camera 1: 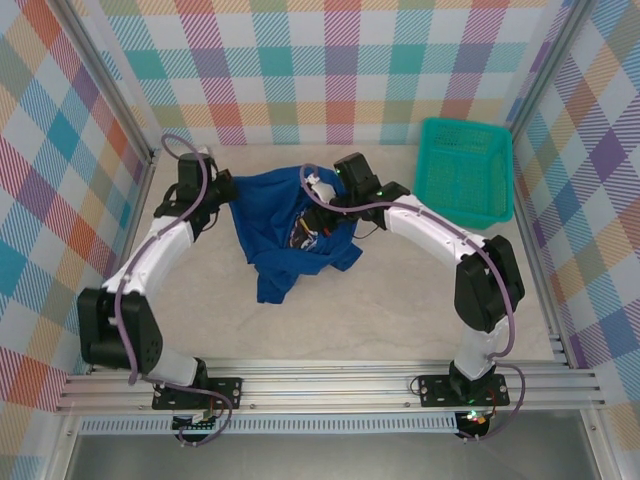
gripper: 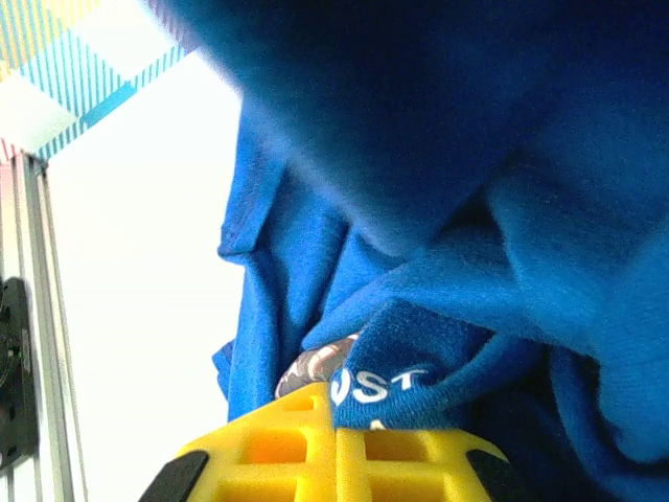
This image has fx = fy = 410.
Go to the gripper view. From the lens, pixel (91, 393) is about 35 centimetres away.
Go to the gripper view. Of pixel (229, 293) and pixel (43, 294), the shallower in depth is pixel (229, 293).
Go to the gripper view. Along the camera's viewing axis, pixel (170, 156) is 44 centimetres out.
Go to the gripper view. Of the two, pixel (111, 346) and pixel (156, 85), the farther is pixel (156, 85).
